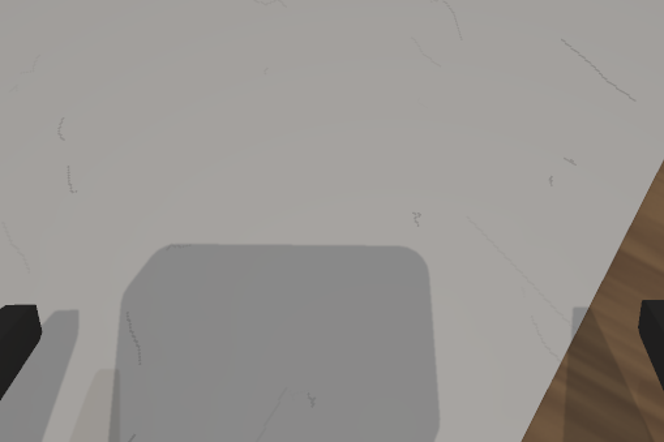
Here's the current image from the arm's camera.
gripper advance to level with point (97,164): 4.1 cm
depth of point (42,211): 14.4 cm
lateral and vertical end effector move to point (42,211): 6.2 cm to the left; 0.1 cm up
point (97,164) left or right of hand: left
